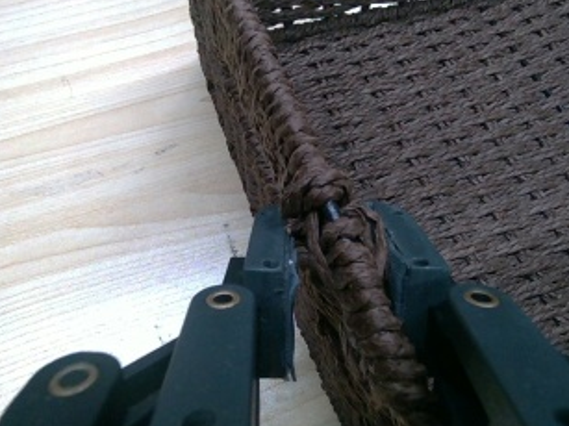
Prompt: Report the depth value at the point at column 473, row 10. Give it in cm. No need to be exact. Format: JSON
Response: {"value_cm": 26}

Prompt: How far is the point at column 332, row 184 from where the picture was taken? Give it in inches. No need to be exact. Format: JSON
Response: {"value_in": 4}

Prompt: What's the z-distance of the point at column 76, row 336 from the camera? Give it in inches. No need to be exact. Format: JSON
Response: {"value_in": 7}

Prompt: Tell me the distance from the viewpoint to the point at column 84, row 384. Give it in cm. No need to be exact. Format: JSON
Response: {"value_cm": 6}

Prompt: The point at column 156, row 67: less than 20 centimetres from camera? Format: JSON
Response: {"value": false}

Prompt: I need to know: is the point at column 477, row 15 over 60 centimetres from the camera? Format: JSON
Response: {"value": false}

